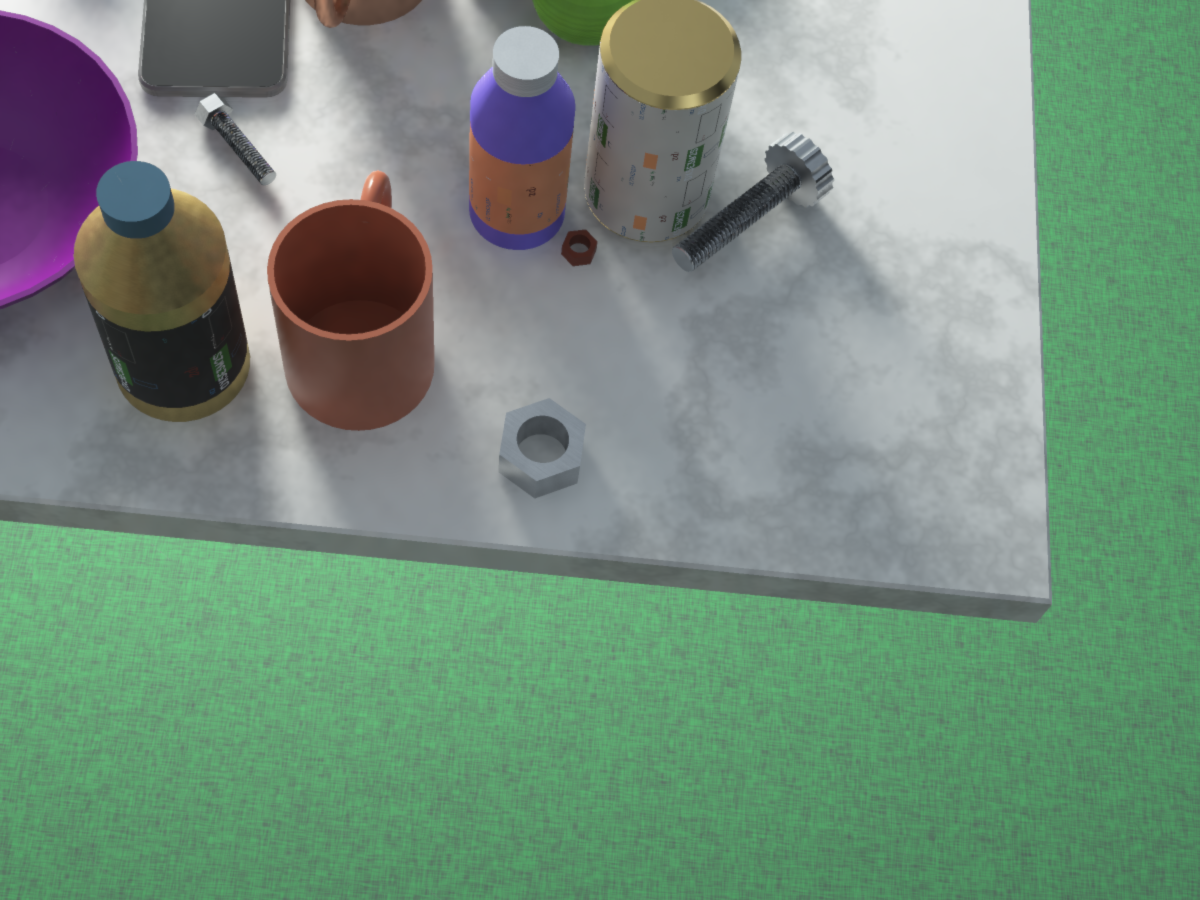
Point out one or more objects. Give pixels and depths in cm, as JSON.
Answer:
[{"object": "bolt", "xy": [784, 180], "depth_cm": 91.7}, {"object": "can", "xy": [659, 116], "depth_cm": 82.3}]

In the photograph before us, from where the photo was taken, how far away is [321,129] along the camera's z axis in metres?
0.940

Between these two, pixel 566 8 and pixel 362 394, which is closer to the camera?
pixel 362 394

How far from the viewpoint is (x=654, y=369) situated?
893 mm

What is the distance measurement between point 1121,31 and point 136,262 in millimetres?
1633

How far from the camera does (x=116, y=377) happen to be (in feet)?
2.787

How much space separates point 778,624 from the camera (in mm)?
1757

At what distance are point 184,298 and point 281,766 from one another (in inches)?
38.09

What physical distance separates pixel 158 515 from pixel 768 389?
11.89 inches

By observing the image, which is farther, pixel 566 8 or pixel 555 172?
pixel 566 8

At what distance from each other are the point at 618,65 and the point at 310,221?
15.8cm

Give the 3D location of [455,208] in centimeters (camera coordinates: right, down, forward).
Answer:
(-7.5, -12.5, 92.5)

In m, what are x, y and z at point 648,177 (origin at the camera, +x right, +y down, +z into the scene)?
(0.023, -0.132, 0.868)

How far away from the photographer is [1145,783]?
5.626 feet

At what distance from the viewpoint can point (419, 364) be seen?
84.1 cm

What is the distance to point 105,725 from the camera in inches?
65.56

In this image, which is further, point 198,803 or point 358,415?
point 198,803

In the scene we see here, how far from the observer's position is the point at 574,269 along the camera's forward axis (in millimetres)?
914
